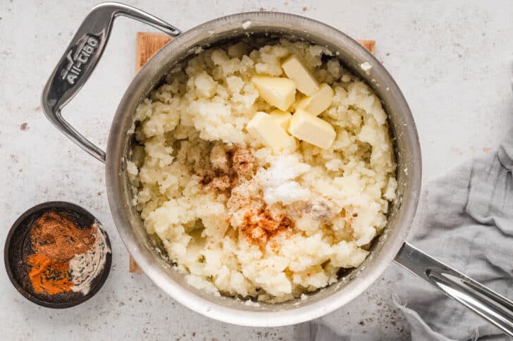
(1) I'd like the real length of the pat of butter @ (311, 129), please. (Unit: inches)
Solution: around 1.4 inches
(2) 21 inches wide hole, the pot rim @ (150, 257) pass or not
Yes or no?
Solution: yes
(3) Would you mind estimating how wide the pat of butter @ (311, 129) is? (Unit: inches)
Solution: around 0.8 inches
